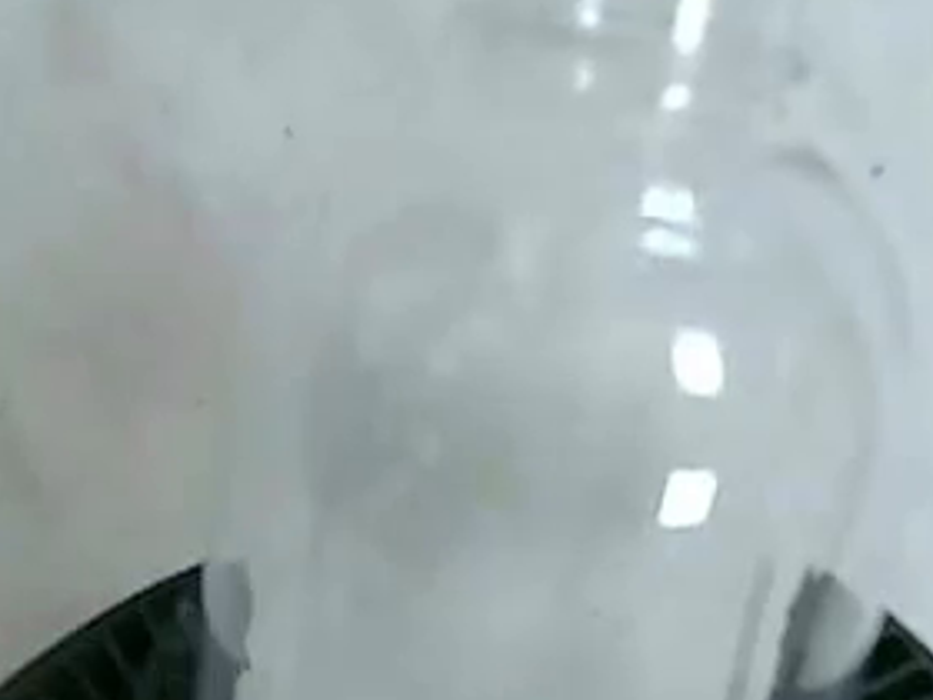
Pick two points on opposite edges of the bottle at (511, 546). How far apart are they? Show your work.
True size ~ 5.8 cm
Endpoints: (224, 512), (849, 587)
Size in pixels = sqrt((849 - 224)**2 + (587 - 512)**2) = 629 px
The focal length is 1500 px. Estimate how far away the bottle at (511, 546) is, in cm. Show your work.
Depth = focal length * true size / size in pixels = 1500 * 5.8 / 629 = 13.8 cm
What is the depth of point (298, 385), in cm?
13.2
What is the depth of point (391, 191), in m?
0.13
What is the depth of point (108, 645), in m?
0.13
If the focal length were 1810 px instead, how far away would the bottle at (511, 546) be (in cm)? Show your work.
Depth = focal length * true size / size in pixels = 1810 * 5.8 / 629 = 16.7 cm
